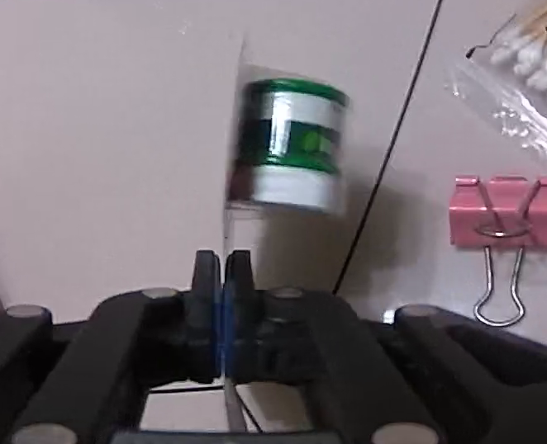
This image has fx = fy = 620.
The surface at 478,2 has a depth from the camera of 24 cm.
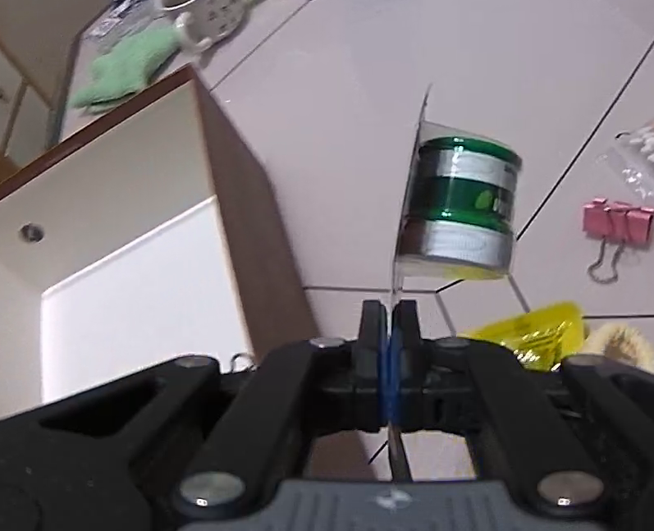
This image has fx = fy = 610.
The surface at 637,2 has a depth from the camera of 42 cm.
